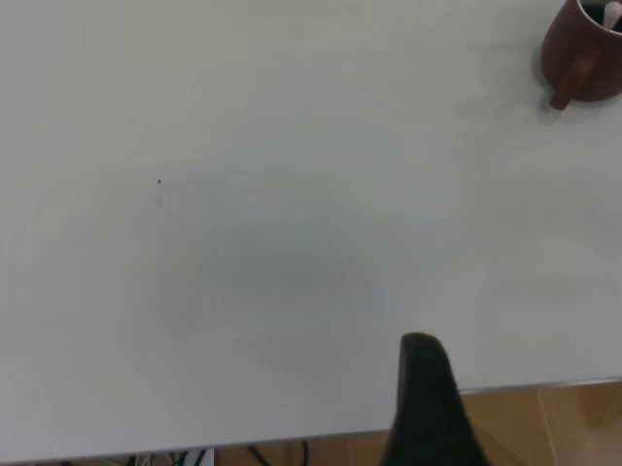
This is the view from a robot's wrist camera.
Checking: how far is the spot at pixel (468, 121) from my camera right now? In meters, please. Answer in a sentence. Measured from the camera, the spot at pixel (468, 121) is 0.570 meters away.
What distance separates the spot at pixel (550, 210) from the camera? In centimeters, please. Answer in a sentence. Relative to the camera, the spot at pixel (550, 210) sits at a depth of 53.0 centimeters.
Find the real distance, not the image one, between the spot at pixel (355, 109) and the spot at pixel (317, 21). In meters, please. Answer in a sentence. The 3D distance between the spot at pixel (355, 109) and the spot at pixel (317, 21) comes to 0.117 meters.
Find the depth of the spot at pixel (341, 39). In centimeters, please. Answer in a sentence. The estimated depth of the spot at pixel (341, 39) from the camera is 61.3 centimeters.
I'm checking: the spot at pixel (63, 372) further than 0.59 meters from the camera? no
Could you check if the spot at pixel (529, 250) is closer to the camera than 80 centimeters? yes
